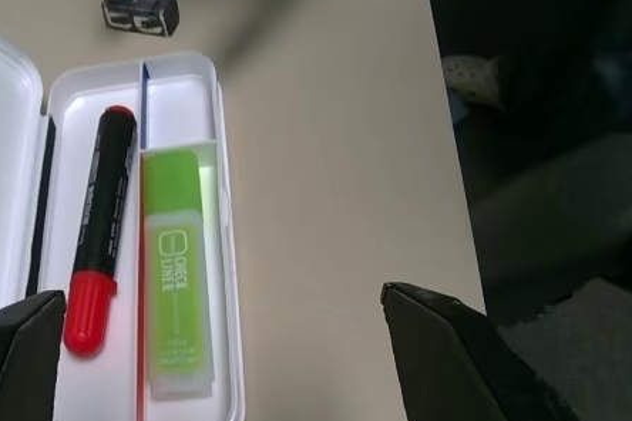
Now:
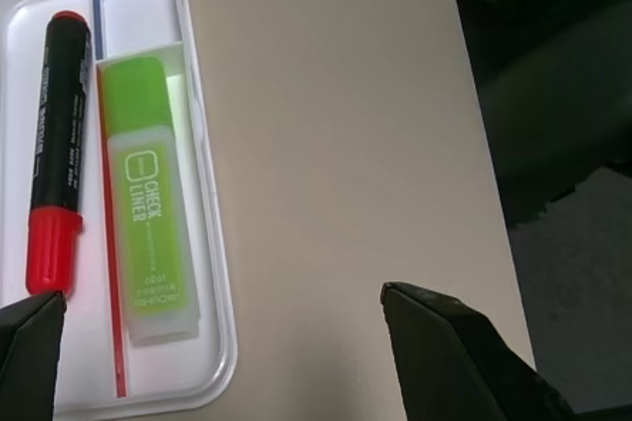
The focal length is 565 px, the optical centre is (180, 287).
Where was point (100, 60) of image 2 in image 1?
[143, 149]
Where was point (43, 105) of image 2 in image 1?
[92, 184]
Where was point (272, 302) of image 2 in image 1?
[279, 371]
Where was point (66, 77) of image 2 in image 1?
[113, 161]
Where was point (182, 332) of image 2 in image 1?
[198, 391]
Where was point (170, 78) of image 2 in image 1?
[202, 170]
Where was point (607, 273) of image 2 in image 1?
[610, 377]
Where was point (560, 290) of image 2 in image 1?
[563, 390]
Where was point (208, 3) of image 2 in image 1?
[240, 108]
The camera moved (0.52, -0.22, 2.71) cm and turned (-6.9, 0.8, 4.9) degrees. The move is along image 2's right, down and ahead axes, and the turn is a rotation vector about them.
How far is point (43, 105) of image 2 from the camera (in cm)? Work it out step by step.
In image 1: (92, 184)
Lens distortion: small
Without the rotation = (92, 184) rotated by (6.9, -0.8, -4.9) degrees = (69, 120)
Disparity in x = 69 - 43 = 26 px
Pixels from centre = 69 - 180 = -111 px
Depth = (focal length × move right - pixels from centre × move ahead) / disparity = (565 × 0.52 - (-111) × 2.71) / 26 = (293.8 - (-300.81)) / 26 = 594.61 / 26 = 22.9 cm
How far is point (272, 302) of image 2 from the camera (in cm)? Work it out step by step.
In image 1: (279, 371)
Lens distortion: small
Without the rotation = (279, 371) rotated by (6.9, -0.8, -4.9) degrees = (274, 294)
Disparity in y = 294 - 302 = -8 px, too small to triangulate
Estimated depth ≈ 19.0 cm
